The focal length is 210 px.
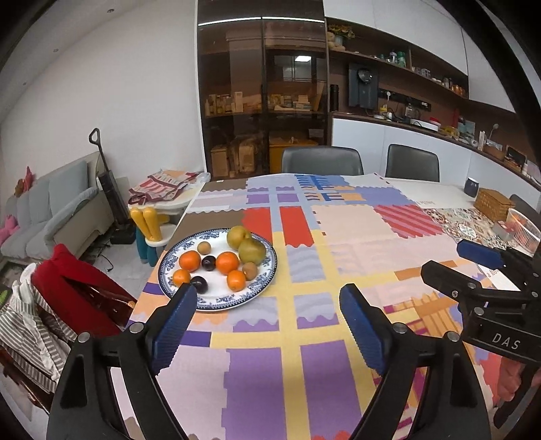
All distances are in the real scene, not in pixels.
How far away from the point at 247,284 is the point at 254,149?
1249 millimetres

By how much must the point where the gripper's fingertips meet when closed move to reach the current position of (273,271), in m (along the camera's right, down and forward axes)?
(0.008, 0.033, 0.206)

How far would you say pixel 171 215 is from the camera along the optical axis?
1.236m

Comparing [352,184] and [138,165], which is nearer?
[352,184]

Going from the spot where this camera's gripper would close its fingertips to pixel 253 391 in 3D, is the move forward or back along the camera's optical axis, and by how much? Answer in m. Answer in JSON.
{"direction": "forward", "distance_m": 0.056}

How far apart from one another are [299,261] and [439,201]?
0.682 meters

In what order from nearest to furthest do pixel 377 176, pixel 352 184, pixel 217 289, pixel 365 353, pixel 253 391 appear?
pixel 365 353 → pixel 253 391 → pixel 217 289 → pixel 352 184 → pixel 377 176

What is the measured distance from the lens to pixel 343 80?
1271 mm

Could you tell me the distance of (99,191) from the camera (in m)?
1.459

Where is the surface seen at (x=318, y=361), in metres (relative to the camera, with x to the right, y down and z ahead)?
(0.062, 0.163, 0.215)

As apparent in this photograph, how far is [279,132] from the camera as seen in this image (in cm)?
134.2

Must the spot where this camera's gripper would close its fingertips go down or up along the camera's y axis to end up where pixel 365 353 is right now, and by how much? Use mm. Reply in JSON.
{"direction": "down", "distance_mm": 20}

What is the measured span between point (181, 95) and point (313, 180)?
1342mm

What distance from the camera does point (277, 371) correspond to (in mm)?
208

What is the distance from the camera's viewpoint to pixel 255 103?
3.907 ft

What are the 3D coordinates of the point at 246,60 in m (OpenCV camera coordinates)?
(-0.138, -1.088, 1.001)

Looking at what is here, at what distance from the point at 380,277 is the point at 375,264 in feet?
0.112

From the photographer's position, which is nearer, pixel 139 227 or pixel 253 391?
pixel 253 391

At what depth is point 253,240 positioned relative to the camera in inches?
14.05

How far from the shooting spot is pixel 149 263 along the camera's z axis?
138.8 centimetres

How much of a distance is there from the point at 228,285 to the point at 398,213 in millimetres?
504

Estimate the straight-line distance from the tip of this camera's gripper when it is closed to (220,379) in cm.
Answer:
16.8

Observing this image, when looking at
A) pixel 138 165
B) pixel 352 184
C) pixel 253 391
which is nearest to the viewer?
pixel 253 391

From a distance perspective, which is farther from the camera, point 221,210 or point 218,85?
point 218,85

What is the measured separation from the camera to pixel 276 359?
0.729 ft

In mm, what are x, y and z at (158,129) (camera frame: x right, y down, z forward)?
(-918, -840, 1413)

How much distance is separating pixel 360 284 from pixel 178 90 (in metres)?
1.753
